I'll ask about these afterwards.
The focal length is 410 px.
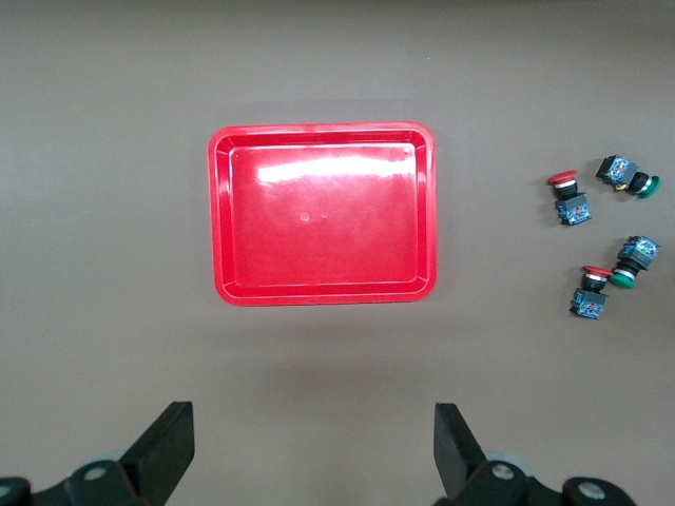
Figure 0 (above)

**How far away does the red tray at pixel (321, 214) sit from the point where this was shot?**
About 62.8 centimetres

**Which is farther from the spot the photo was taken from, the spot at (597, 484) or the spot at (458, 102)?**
The spot at (458, 102)

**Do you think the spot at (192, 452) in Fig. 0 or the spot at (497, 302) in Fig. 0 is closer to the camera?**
The spot at (192, 452) in Fig. 0

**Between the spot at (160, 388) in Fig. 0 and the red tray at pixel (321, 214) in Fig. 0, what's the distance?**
About 37.8 centimetres

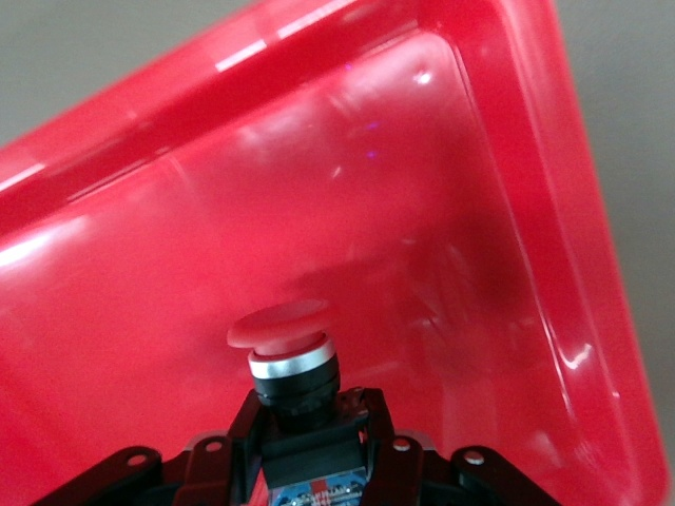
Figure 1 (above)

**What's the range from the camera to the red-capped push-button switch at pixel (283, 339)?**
About 13.6 centimetres

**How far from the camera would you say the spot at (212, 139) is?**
About 16.9 centimetres

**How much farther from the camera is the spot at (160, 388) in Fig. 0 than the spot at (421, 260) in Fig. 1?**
47.1 centimetres

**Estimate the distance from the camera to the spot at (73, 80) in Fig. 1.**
About 16.6 centimetres

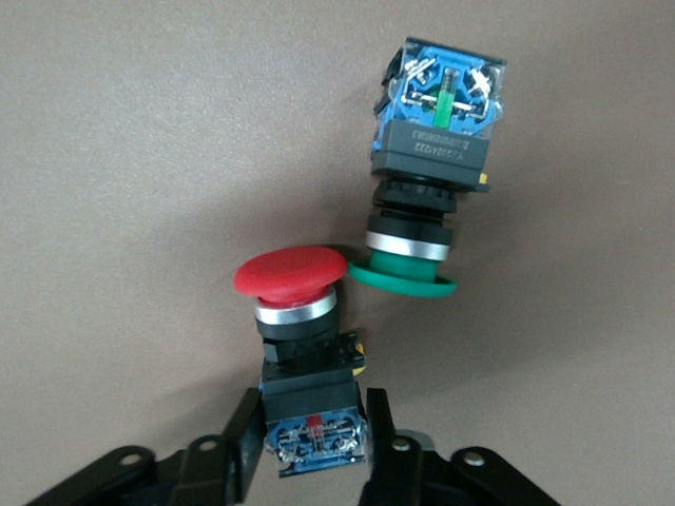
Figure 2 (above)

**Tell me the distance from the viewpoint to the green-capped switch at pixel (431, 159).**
About 13.1 centimetres

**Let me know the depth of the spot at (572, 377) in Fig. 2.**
About 18.2 centimetres

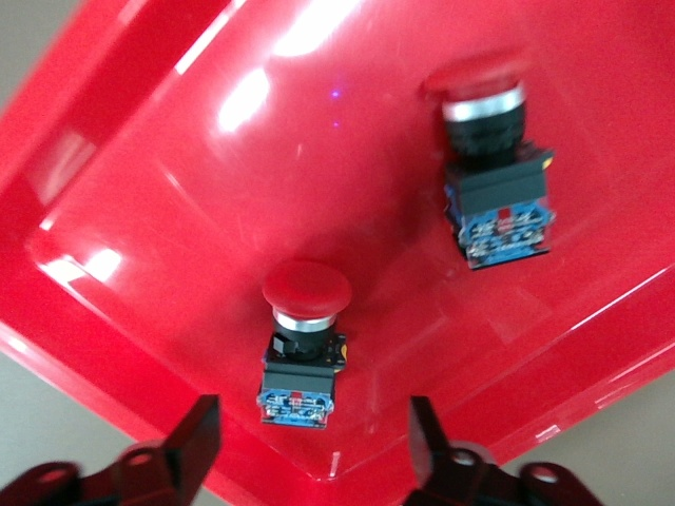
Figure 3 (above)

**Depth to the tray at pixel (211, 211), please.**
About 18.2 centimetres

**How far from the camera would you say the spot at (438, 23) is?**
About 15.3 centimetres

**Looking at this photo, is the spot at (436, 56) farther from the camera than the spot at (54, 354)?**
No

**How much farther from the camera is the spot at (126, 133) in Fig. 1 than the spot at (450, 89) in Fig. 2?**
3.0 centimetres

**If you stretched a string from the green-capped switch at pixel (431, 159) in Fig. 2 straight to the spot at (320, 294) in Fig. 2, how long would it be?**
About 5.7 centimetres

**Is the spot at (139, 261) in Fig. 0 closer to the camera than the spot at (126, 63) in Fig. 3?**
No

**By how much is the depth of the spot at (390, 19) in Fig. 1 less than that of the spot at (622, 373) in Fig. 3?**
3.8 centimetres

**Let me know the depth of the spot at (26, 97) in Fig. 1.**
About 17.0 centimetres

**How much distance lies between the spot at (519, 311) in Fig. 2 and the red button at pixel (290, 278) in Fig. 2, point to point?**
About 10.2 centimetres

